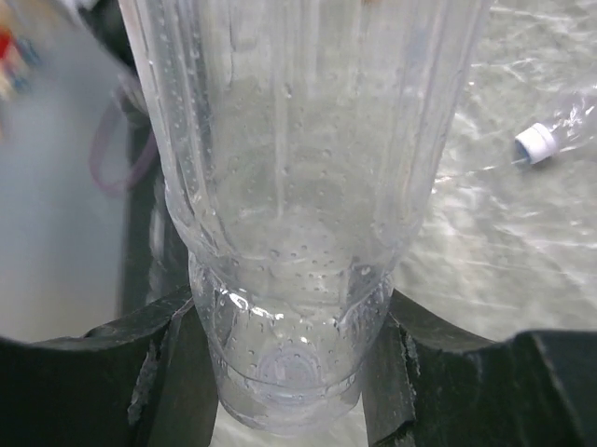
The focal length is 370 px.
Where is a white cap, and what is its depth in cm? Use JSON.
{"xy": [535, 142], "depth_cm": 31.3}
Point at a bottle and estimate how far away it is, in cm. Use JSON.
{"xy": [569, 128], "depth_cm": 33.5}
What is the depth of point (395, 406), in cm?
6.3
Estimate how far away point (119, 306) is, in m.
0.43
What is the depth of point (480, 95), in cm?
37.5
